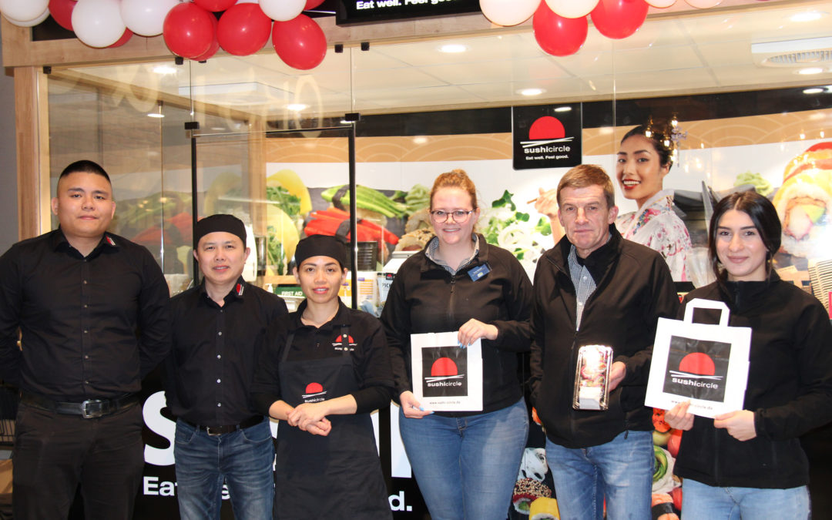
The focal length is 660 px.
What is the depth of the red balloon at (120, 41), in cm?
447.3
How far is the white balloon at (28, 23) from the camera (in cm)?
436.3
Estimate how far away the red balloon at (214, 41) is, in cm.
418.0
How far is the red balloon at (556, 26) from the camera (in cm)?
362.1
